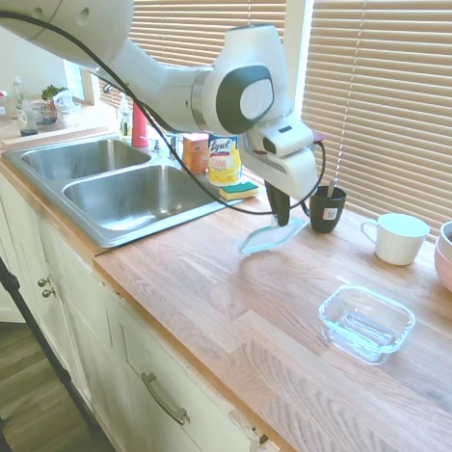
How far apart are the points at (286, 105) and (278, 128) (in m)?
0.04
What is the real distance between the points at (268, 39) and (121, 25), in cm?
24.5
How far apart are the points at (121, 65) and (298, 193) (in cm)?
30.9
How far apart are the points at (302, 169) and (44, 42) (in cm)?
37.5
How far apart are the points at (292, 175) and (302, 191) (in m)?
0.03
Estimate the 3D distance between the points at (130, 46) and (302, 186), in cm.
31.0
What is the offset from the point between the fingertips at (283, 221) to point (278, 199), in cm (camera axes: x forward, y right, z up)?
-4.7, -2.0, 3.9
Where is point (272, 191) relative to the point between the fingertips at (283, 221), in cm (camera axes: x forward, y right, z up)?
-3.9, -2.9, 5.4
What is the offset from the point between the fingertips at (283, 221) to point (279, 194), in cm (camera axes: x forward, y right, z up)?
-6.1, -1.9, 4.6
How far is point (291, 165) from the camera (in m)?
0.57
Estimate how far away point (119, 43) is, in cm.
36.2
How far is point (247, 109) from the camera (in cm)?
49.8
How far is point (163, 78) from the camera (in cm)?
54.3
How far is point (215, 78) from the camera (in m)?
0.49
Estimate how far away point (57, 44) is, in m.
0.34
